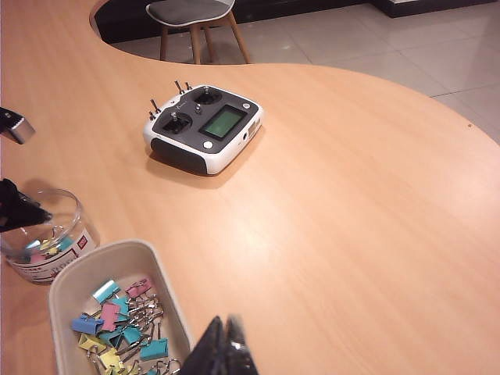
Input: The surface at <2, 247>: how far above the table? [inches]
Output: 2.1 in
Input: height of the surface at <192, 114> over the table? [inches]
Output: 2.1 in
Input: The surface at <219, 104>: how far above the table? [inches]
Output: 2.0 in
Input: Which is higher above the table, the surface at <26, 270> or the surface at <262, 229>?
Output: The surface at <26, 270>
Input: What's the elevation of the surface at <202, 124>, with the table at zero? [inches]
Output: 2.0 in
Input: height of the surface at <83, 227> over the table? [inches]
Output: 1.8 in
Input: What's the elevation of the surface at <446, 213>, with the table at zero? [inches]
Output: 0.0 in
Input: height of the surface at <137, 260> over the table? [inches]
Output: 1.1 in
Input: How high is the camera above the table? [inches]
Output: 14.6 in
